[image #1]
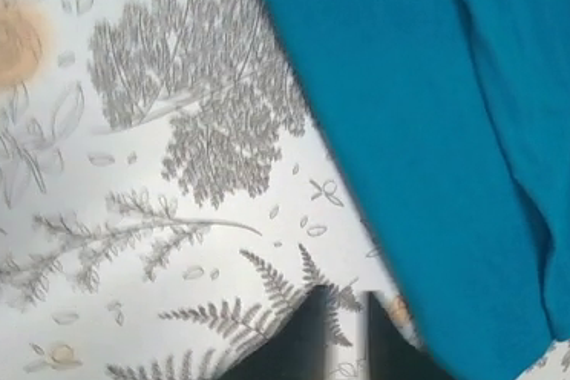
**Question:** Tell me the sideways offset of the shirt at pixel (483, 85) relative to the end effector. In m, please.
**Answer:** right: 0.069 meters

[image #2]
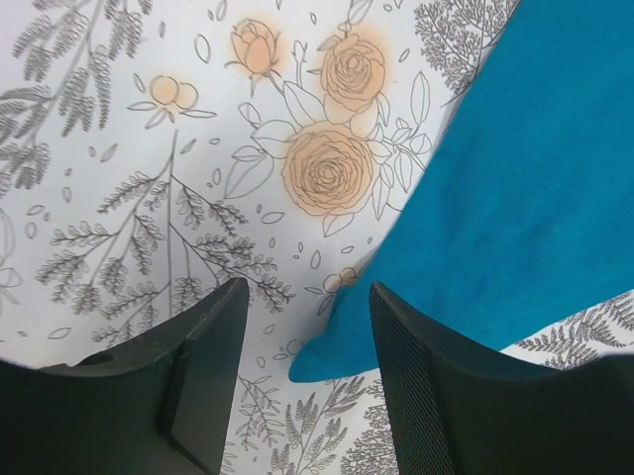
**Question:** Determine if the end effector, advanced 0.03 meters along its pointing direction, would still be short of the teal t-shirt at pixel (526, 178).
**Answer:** yep

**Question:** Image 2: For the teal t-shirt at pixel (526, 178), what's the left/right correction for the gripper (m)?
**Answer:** right: 0.099 meters

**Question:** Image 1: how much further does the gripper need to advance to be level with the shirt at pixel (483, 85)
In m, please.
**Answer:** around 0.170 meters

